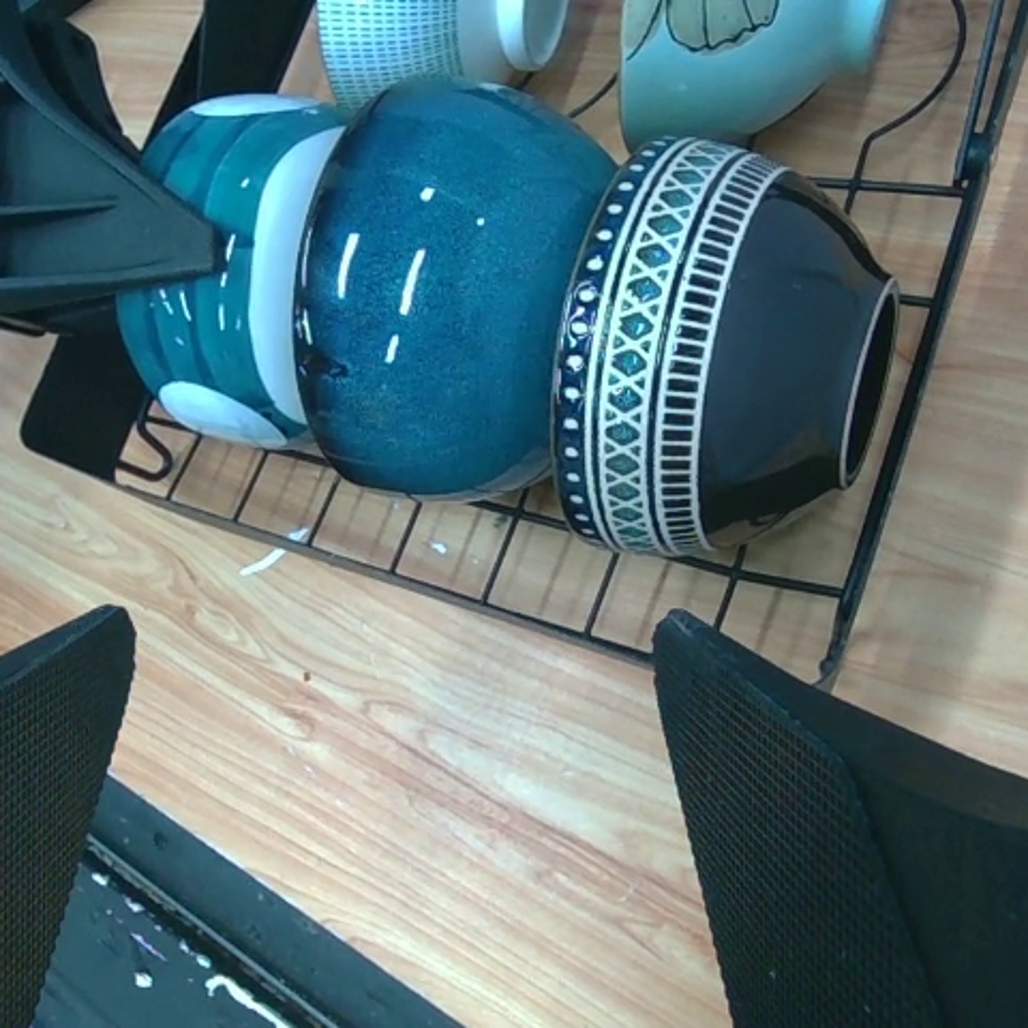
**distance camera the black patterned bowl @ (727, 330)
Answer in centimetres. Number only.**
19.9

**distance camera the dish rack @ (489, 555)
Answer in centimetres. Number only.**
32.9

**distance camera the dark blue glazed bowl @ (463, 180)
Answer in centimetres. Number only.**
21.4

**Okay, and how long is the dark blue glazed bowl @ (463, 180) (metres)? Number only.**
0.104

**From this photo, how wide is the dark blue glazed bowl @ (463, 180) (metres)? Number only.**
0.064

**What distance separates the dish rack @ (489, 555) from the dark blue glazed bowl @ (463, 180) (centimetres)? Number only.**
14.8

